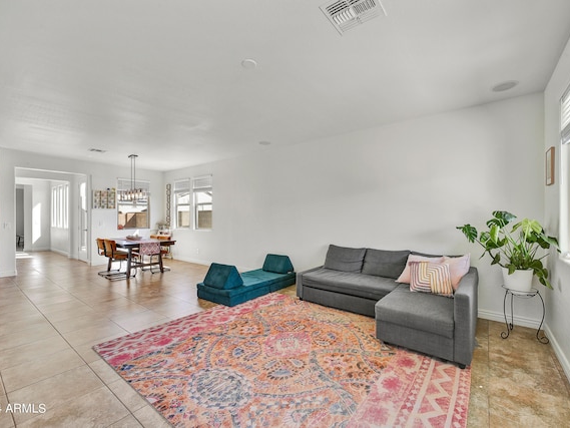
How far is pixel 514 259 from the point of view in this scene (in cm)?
283

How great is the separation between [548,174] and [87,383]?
4.75 m

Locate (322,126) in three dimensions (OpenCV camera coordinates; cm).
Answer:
(60, -140, 438)

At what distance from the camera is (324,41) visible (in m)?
2.23

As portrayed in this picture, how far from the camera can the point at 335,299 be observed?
12.3 ft

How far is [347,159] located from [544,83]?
8.32 ft

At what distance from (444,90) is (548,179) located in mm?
1468

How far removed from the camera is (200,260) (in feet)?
24.6

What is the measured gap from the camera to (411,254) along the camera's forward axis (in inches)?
149

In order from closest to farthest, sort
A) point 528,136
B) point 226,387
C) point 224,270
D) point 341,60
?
point 226,387 → point 341,60 → point 528,136 → point 224,270

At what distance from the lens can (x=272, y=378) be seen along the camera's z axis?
221 centimetres

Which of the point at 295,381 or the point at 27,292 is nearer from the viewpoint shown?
the point at 295,381

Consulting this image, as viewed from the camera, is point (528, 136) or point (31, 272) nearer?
point (528, 136)

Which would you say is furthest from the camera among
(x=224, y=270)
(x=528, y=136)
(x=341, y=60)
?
(x=224, y=270)

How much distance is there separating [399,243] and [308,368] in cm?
246

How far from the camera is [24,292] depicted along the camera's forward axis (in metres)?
4.81

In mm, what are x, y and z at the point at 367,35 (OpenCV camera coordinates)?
(656, -1413, 2151)

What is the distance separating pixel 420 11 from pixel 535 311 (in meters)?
3.43

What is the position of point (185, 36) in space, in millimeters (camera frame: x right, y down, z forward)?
(-773, -1392, 2185)

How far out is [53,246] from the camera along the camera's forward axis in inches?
395

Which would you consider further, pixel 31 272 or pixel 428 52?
pixel 31 272

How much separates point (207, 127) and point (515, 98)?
13.8ft

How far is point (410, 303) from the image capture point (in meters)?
2.71
